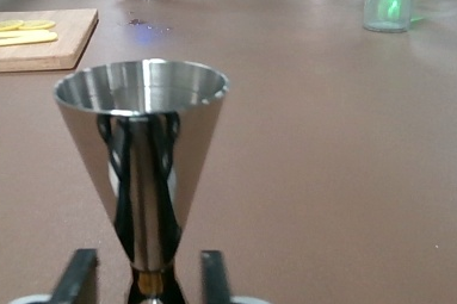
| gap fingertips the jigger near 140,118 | 82 mm. |
